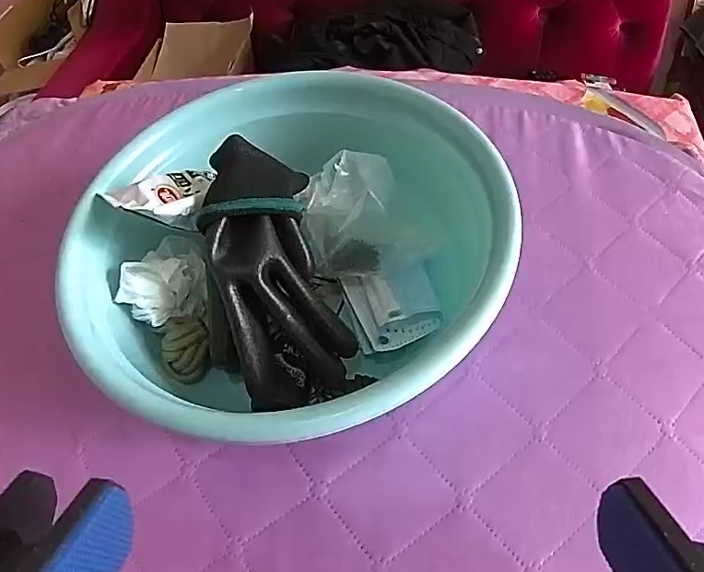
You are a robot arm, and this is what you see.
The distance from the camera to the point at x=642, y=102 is 53 cm.
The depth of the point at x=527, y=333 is 36 cm.
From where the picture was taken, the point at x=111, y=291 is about 33 cm away.
